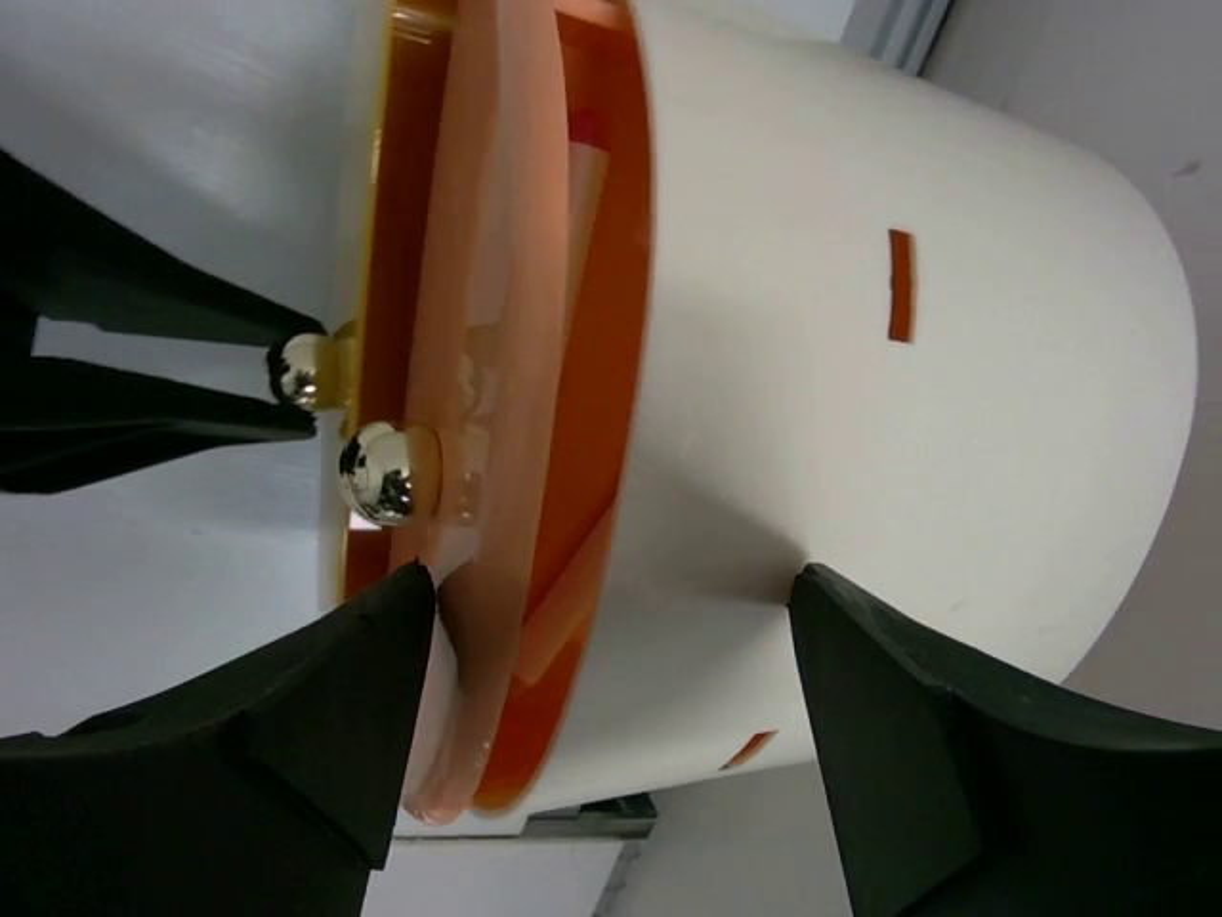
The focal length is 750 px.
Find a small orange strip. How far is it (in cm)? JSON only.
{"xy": [902, 239], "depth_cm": 14.4}
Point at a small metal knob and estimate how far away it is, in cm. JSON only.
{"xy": [388, 467], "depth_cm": 14.7}
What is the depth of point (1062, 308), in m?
0.163
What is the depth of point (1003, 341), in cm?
15.5
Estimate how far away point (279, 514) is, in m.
0.358
